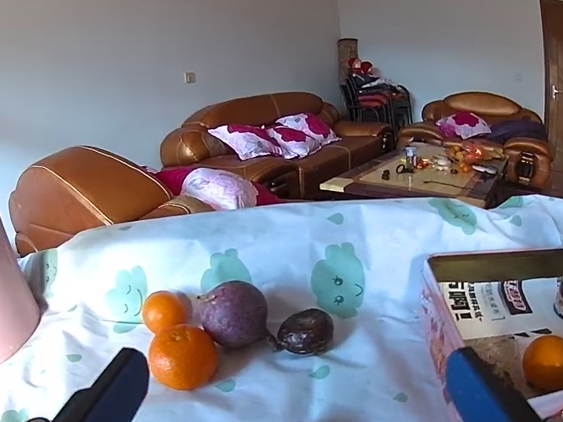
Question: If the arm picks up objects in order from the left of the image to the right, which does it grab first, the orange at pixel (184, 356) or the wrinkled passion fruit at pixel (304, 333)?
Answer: The orange.

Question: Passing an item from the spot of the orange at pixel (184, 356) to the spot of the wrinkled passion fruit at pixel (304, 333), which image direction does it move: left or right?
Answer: Right.

